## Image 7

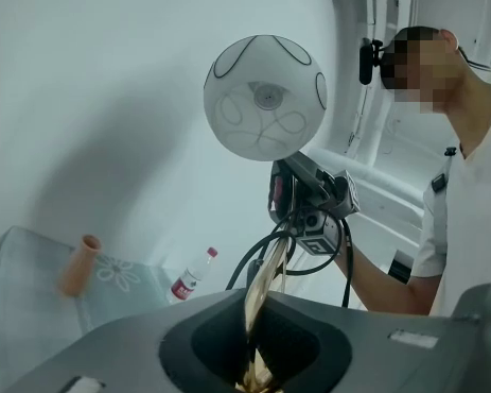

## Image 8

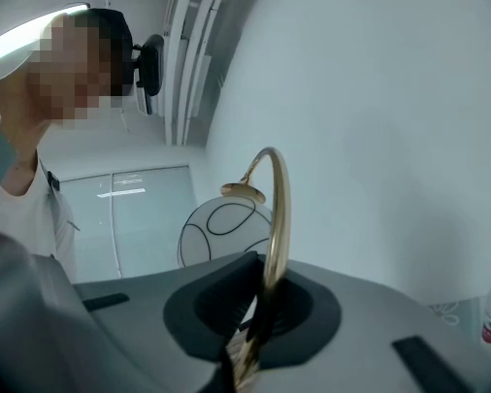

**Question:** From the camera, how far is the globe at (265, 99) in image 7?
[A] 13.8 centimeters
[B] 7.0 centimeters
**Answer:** A

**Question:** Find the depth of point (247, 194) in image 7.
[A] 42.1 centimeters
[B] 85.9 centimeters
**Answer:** B

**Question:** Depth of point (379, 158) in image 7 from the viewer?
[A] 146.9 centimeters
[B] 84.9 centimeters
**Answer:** A

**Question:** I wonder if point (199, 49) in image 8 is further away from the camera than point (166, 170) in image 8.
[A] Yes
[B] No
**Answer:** B

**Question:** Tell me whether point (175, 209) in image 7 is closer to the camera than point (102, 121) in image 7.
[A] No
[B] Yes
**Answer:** A

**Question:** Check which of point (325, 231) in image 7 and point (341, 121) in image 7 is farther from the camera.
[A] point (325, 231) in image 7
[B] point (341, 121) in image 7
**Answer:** B

